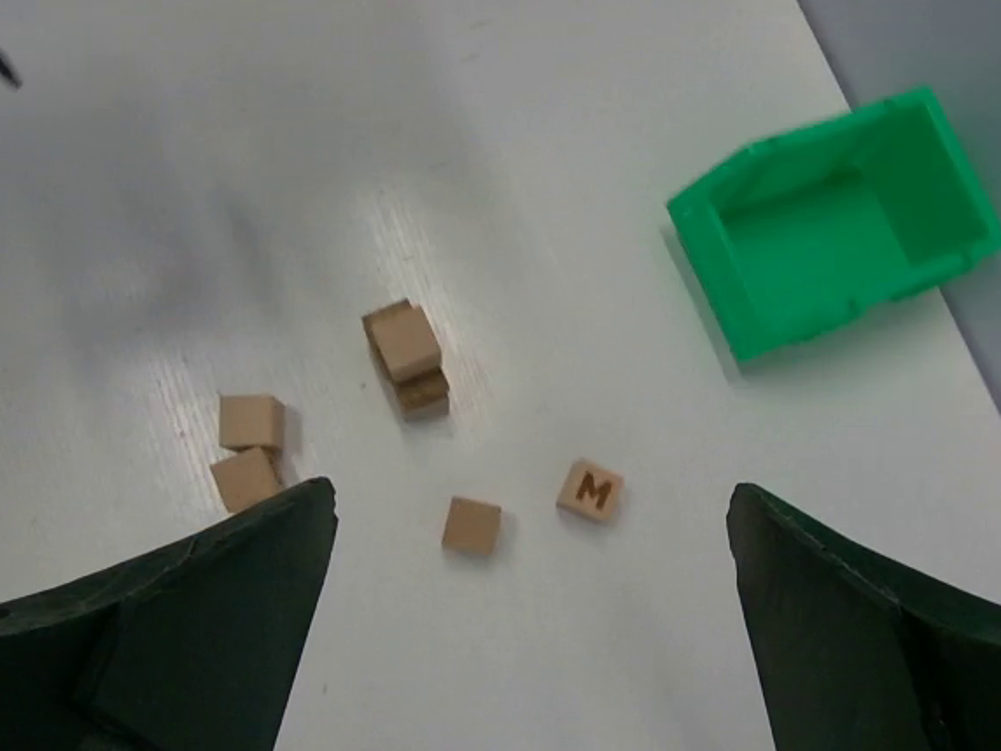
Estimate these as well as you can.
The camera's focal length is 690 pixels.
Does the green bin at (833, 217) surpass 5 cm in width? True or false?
true
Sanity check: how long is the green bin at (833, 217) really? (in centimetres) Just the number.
18.3
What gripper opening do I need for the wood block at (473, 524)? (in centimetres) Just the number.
3.0
